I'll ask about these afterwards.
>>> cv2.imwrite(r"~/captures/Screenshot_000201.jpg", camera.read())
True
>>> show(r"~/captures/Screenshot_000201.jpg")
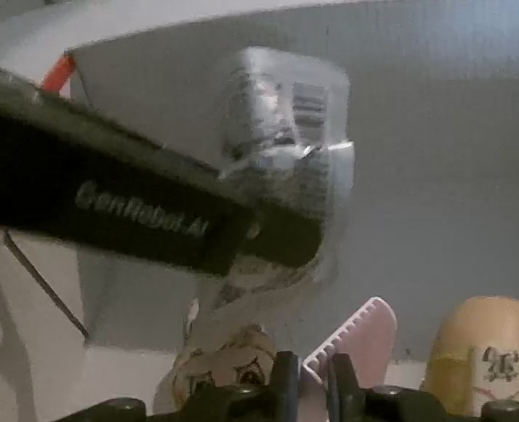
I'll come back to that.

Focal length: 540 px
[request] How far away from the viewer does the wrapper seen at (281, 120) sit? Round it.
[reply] Close to 0.18 m.
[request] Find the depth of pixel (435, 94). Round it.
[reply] About 0.25 m from the camera.
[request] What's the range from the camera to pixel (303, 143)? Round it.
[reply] Depth: 0.18 m.
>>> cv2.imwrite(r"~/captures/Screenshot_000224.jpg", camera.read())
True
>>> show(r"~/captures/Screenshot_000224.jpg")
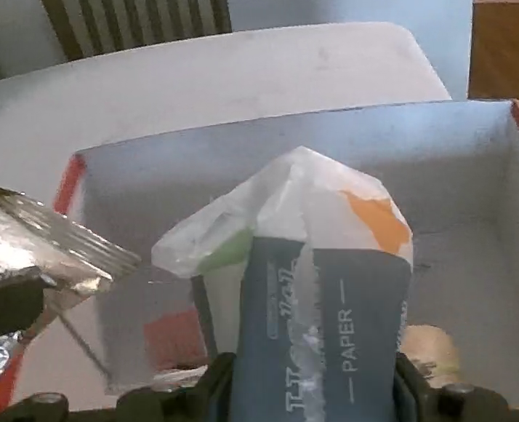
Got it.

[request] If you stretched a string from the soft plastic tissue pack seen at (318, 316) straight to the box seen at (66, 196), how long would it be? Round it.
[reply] About 0.24 m apart.
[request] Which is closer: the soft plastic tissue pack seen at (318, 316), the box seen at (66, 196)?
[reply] The soft plastic tissue pack is in front.
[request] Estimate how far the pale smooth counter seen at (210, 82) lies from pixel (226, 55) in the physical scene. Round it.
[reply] I'd say 0.06 m.
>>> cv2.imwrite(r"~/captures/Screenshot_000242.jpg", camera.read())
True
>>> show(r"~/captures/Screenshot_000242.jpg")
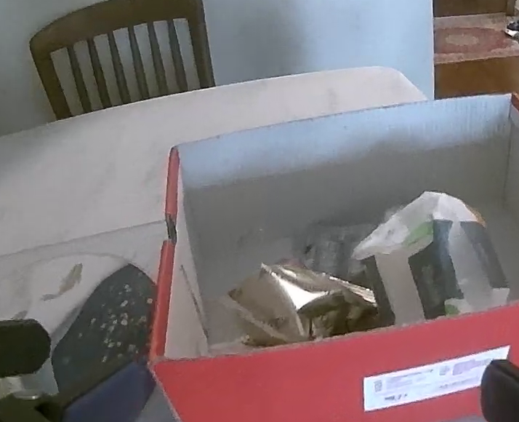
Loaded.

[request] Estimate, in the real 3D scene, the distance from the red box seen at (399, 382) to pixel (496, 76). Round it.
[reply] It's about 2.42 m.
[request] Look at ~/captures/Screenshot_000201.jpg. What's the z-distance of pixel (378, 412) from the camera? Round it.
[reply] 0.10 m, roughly.
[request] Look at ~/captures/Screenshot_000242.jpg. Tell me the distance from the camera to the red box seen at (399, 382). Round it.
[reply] It's roughly 0.26 m from the lens.
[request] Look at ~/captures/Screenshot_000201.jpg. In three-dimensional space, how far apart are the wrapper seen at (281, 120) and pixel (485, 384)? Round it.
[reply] About 0.11 m, straight-line.
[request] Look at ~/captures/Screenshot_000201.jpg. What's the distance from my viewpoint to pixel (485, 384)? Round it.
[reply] Close to 0.16 m.
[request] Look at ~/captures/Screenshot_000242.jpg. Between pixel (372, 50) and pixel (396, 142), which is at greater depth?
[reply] That would be pixel (372, 50).
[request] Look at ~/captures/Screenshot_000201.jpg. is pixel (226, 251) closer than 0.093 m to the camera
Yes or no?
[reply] no
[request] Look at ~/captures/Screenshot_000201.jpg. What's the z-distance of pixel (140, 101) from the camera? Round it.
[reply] Its depth is about 0.28 m.
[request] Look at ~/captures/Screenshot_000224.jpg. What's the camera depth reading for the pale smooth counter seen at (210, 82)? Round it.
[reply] I'd say 0.57 m.
